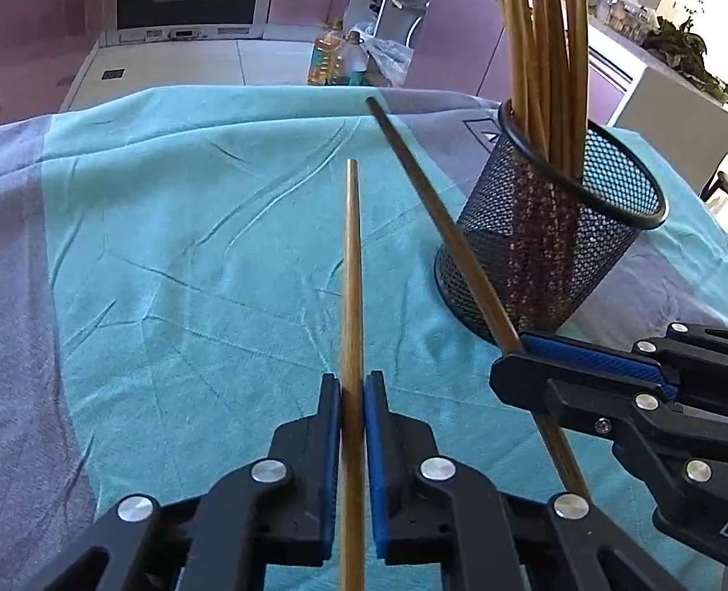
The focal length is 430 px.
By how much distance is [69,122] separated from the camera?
0.215 meters

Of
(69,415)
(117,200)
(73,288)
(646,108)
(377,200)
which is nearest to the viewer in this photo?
(69,415)

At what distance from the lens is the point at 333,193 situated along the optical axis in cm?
23.7

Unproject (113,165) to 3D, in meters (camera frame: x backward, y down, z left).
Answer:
(-0.200, -0.070, 0.137)

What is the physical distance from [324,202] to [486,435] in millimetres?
145

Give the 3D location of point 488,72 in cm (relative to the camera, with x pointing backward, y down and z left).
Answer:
(-95.4, -55.5, -31.8)

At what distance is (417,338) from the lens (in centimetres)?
19.2

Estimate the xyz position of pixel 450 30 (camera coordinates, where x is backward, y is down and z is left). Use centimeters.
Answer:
(-106.4, -75.9, -25.9)

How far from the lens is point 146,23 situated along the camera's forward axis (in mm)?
1682

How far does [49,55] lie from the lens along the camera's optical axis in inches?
39.22

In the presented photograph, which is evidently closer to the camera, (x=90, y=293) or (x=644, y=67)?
(x=90, y=293)

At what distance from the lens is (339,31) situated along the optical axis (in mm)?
1562

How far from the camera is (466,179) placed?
0.283 metres

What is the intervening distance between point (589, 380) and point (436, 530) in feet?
0.221

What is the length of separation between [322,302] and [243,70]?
193.8cm

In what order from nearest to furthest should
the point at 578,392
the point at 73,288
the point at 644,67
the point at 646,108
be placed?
1. the point at 578,392
2. the point at 73,288
3. the point at 644,67
4. the point at 646,108

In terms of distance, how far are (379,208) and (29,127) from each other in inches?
9.78

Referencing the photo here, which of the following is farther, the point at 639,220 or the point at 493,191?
the point at 493,191

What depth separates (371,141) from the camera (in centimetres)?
27.5

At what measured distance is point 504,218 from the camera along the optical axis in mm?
168

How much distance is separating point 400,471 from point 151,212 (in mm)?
178

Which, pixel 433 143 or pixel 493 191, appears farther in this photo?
pixel 433 143

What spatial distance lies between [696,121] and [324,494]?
103.0 cm
